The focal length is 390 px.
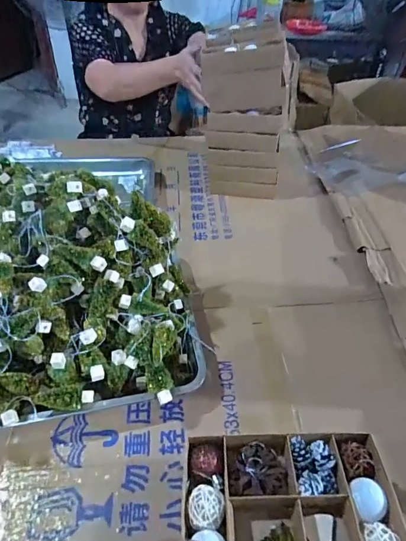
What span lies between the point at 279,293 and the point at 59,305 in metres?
0.442

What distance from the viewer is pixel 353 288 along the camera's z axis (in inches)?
29.77

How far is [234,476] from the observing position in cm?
42.2

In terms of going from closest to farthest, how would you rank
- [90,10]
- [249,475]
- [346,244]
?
[249,475], [346,244], [90,10]

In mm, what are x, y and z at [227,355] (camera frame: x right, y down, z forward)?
(40, 140, 647)

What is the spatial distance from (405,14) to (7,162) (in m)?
2.324

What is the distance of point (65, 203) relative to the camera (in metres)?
0.563

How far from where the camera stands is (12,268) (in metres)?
0.548

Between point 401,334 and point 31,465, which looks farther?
point 401,334

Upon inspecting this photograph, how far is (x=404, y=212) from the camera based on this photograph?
0.926m

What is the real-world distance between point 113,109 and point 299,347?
98.1 centimetres

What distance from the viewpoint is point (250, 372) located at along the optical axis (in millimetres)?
625

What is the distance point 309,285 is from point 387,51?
2.240 metres

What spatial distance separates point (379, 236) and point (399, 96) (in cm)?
139.5

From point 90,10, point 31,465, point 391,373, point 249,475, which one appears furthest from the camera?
point 90,10

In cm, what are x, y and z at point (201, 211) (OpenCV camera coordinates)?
(-0.4, -14.0, 93.7)

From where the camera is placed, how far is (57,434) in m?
0.556

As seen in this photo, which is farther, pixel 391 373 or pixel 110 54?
pixel 110 54

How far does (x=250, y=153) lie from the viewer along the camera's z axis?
90.9 cm

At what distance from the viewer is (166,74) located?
102.2cm

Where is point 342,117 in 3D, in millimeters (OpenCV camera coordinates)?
(657, -721, 1851)

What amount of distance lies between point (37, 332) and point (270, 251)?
20.03 inches

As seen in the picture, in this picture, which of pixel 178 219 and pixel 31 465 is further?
pixel 178 219
